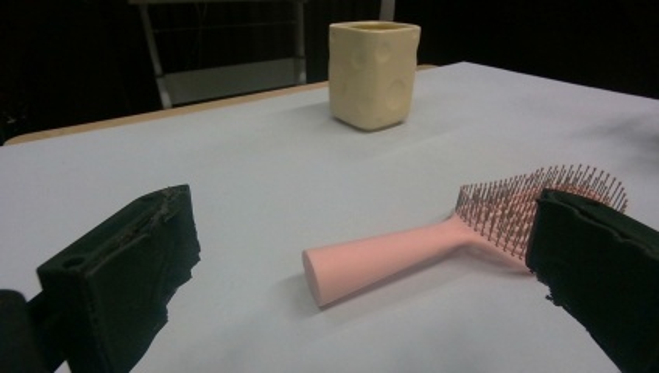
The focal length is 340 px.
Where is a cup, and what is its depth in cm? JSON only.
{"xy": [373, 45], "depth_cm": 34.3}
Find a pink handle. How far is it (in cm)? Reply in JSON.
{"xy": [348, 266], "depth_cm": 17.9}
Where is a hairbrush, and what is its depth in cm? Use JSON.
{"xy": [488, 224], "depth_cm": 21.8}
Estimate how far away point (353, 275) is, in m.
0.180
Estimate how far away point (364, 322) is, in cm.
17.9
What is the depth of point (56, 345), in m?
0.056
